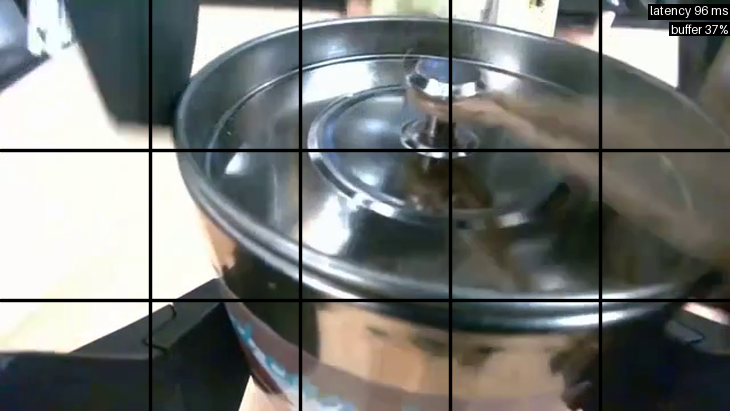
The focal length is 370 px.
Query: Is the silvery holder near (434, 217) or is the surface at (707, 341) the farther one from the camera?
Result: the silvery holder near (434, 217)
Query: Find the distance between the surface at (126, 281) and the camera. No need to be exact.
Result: approx. 0.12 m
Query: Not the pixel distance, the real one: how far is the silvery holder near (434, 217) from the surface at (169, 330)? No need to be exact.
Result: approx. 0.06 m
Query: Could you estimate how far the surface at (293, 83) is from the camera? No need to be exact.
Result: approx. 0.11 m
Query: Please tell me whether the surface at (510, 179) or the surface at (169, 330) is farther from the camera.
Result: the surface at (510, 179)
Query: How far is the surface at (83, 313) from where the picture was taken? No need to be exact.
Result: approx. 0.12 m
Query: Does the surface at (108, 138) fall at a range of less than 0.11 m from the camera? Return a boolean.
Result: false
